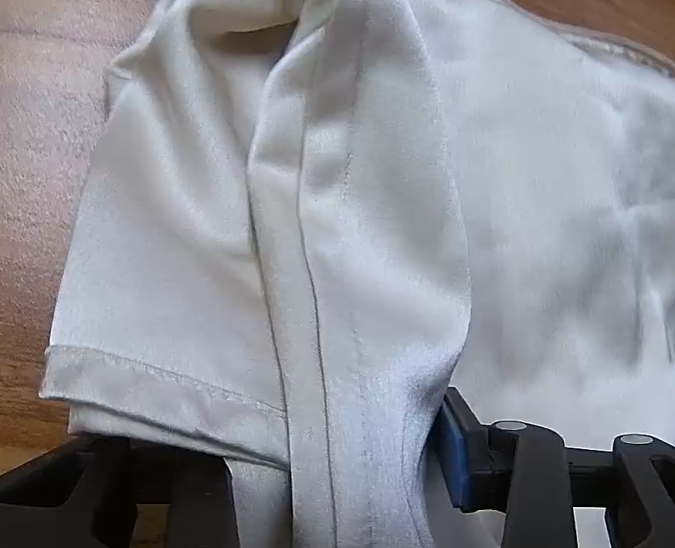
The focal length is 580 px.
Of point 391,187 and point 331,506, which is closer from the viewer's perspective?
point 331,506

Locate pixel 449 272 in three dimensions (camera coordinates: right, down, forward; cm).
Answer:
(2.3, 0.0, 12.0)

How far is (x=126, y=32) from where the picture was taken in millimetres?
162

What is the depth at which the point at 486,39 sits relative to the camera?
6.61 inches

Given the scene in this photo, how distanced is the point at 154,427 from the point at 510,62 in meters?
0.15

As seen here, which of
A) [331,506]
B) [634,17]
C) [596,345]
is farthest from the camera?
[634,17]

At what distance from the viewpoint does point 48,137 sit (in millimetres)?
149

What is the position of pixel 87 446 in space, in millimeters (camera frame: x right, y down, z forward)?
(-41, 28, 86)

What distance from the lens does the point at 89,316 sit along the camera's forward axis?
96 mm

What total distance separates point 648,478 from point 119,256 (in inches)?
3.85

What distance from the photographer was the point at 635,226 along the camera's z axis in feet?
0.58

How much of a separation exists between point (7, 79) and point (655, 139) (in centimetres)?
20.9

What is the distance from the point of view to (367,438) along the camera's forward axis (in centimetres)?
9.9

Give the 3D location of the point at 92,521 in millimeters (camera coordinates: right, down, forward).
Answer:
(-32, 32, 66)

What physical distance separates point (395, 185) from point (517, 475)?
65 mm

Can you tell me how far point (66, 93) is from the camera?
0.500 ft

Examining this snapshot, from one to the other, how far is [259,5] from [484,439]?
111 millimetres

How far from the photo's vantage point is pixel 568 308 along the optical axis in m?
0.17

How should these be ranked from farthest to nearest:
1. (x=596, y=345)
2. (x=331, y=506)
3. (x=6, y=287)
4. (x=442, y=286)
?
1. (x=596, y=345)
2. (x=6, y=287)
3. (x=442, y=286)
4. (x=331, y=506)

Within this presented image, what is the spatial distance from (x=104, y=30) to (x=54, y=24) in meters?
0.02

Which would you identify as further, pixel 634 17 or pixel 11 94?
pixel 634 17

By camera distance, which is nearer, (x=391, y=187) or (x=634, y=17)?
(x=391, y=187)

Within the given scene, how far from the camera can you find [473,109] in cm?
16.0
